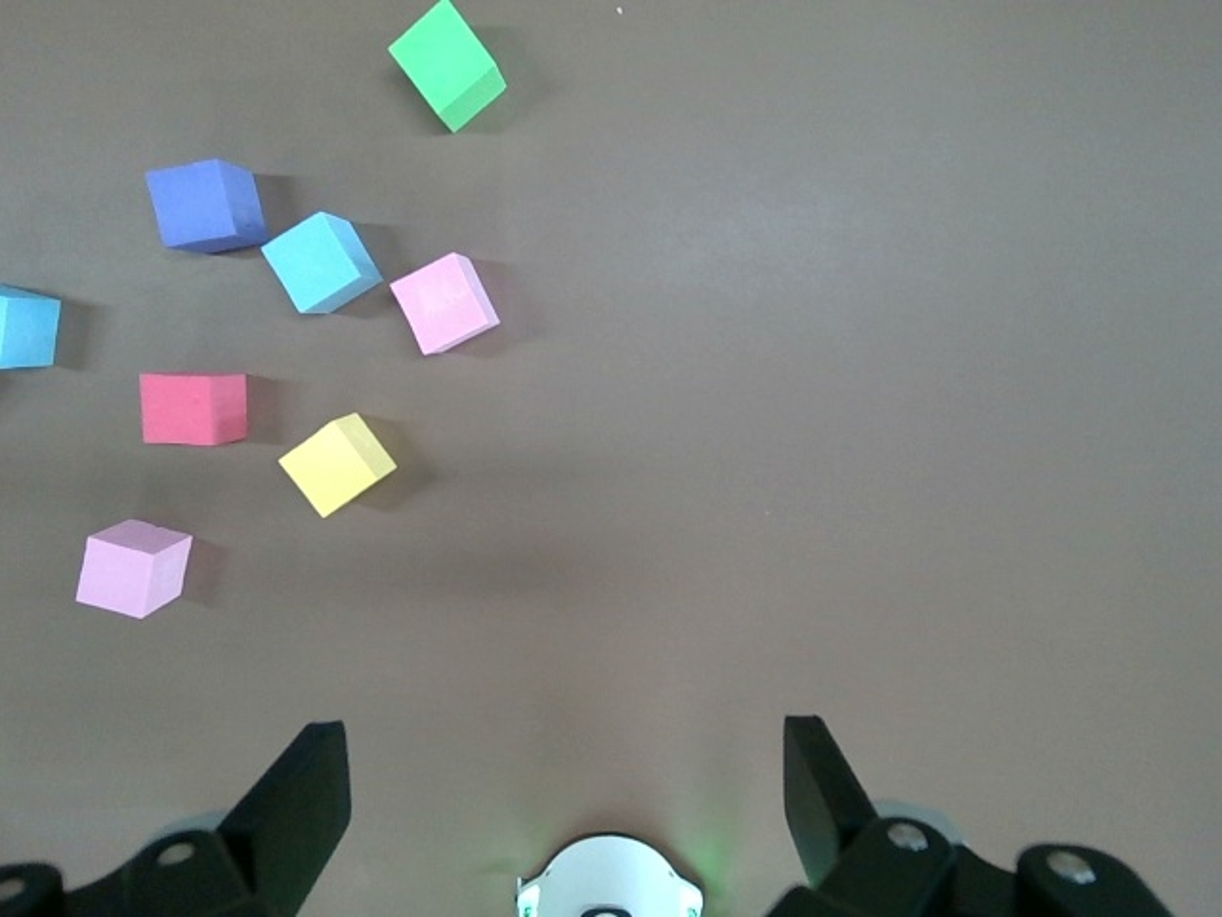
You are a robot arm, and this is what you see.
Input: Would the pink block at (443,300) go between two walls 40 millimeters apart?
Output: no
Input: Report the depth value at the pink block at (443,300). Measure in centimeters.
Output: ~60.1 centimeters
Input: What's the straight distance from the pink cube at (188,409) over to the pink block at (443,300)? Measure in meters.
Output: ~0.239 meters
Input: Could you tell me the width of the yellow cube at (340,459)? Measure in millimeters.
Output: ~72 millimeters
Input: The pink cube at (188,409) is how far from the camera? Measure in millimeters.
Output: ~620 millimeters
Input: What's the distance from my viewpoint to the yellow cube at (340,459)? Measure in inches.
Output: ~24.6 inches
